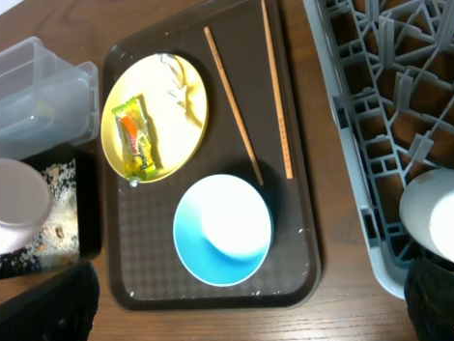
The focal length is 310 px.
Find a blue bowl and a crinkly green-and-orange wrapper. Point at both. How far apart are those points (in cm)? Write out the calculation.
Blue bowl: at (221, 251), depth ≈ 38.1 cm
Crinkly green-and-orange wrapper: at (139, 168), depth ≈ 43.5 cm
Gap across the image ≈ 15.6 cm
Depth gap = 43.5 − 38.1 = 5.4 cm
Distance = √(gap across the image² + depth gap²) = √(15.6² + 5.4²) = 16.5 cm
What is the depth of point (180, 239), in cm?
36.1
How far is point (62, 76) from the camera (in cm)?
47.3
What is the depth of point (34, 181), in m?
0.394
